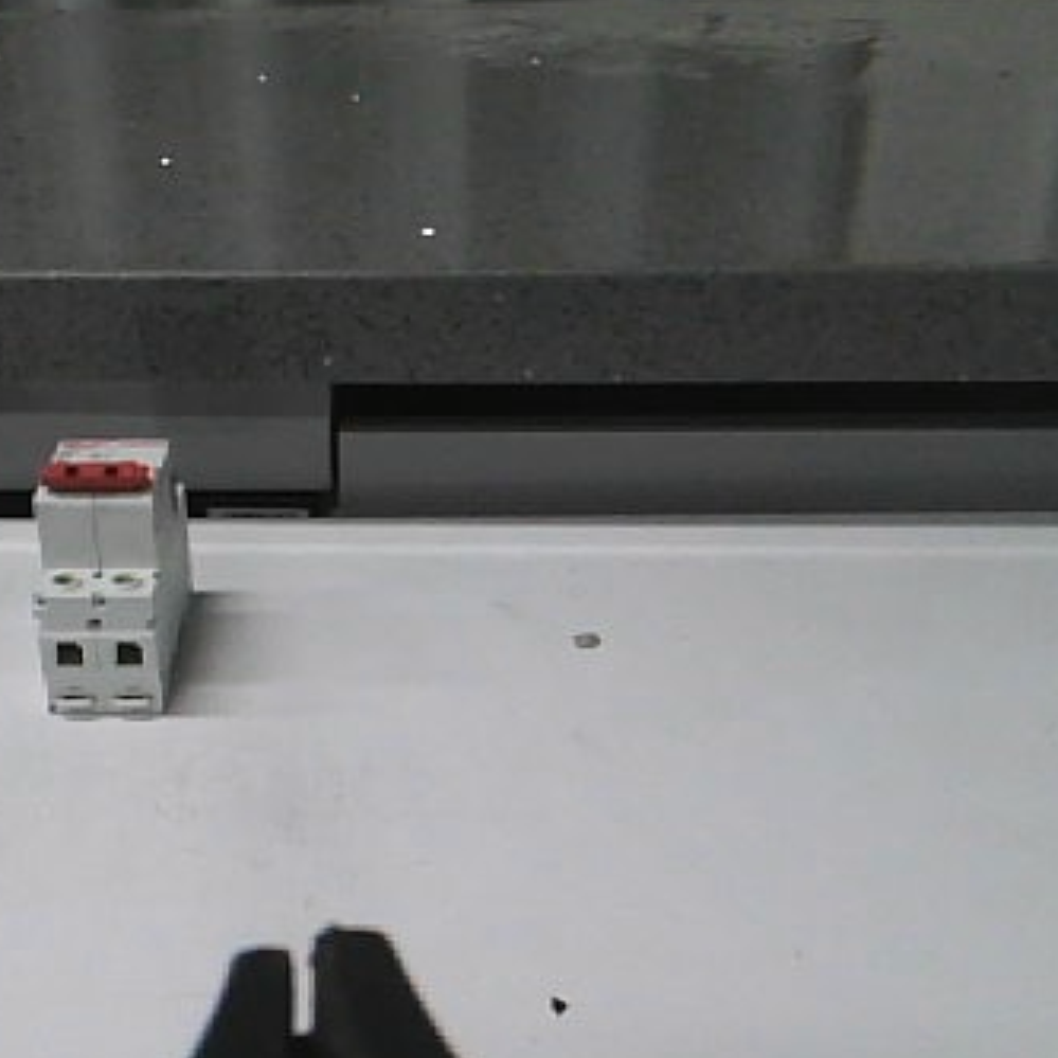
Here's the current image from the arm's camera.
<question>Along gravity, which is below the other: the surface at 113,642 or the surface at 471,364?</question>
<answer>The surface at 113,642.</answer>
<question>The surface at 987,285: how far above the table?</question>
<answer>Around 91 mm.</answer>
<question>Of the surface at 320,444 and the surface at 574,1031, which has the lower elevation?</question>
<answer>The surface at 574,1031.</answer>
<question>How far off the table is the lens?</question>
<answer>Around 254 mm.</answer>
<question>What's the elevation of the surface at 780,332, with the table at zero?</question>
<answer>Around 75 mm.</answer>
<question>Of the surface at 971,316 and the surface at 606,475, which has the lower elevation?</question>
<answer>The surface at 606,475.</answer>
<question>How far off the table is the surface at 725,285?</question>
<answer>Around 92 mm.</answer>
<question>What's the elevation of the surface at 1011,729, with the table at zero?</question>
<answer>Around 0 mm.</answer>
